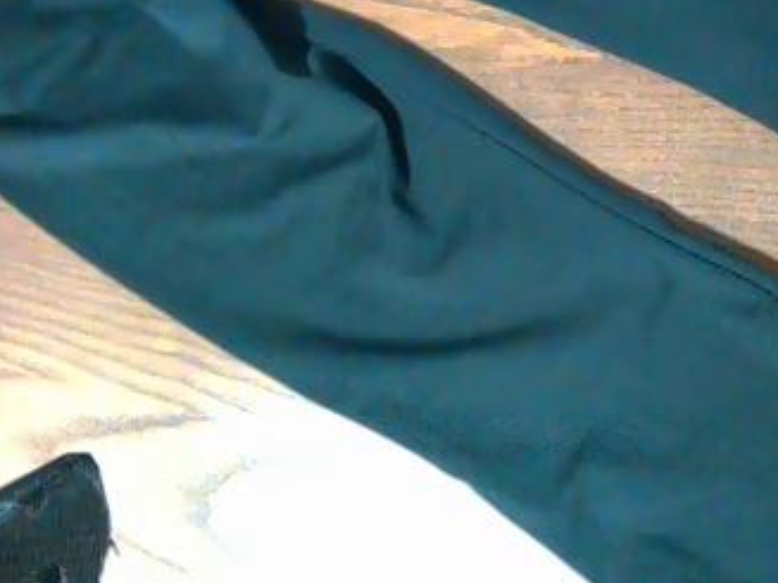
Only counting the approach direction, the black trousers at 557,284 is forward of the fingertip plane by 0.21 metres.
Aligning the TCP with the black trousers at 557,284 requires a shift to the right.
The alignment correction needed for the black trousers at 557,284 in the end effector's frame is 0.03 metres right and 0.08 metres down.
